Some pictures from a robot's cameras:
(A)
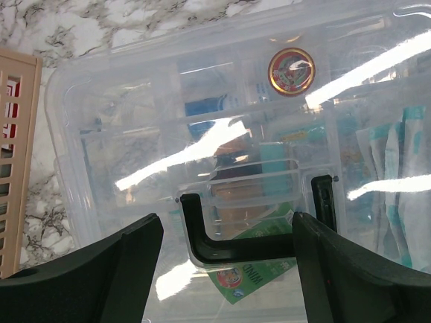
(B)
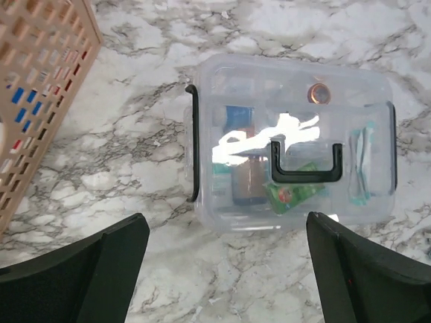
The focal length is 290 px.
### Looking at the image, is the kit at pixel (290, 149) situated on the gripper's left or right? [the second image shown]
Right

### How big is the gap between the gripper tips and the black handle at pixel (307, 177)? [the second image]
16 cm

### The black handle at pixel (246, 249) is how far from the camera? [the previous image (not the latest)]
16 cm

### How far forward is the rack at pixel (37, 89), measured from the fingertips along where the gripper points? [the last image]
16 cm

